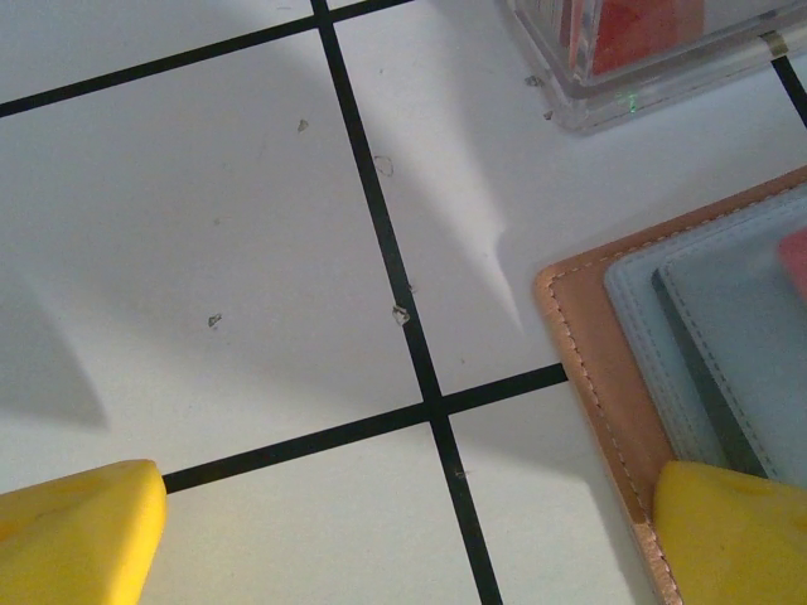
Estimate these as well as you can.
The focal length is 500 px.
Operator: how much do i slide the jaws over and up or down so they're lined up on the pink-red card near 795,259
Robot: 7.5cm right, 3.8cm up
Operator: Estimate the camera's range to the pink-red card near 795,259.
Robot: About 9.6cm
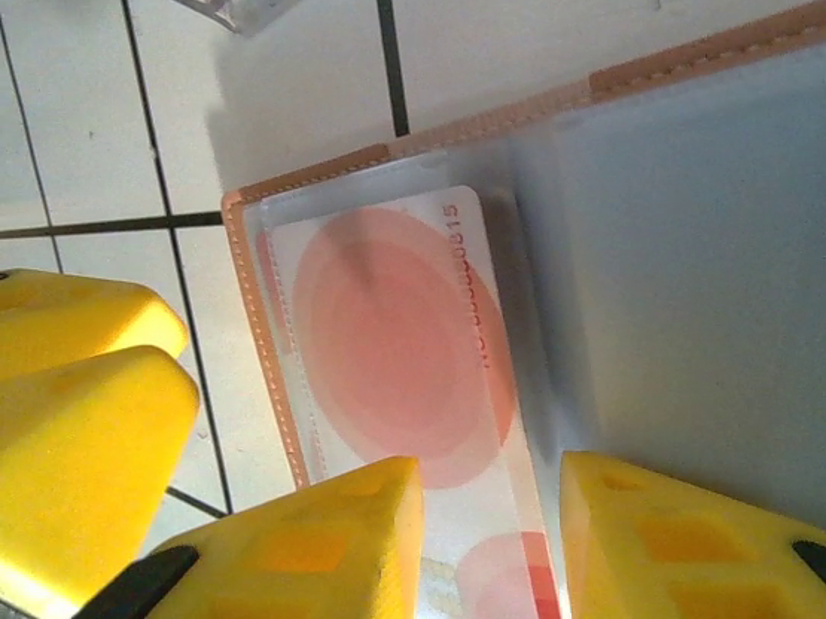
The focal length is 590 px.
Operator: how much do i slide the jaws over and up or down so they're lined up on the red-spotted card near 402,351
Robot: 1.6cm left, 1.1cm up
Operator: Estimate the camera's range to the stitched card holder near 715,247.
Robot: About 8.1cm
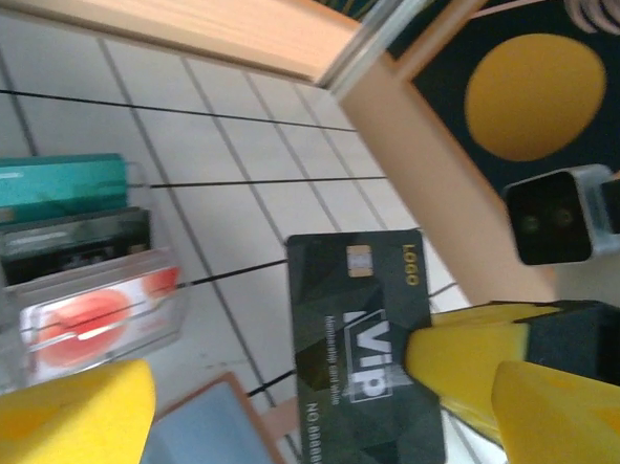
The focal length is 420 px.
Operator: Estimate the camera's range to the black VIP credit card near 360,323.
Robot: About 14.3cm
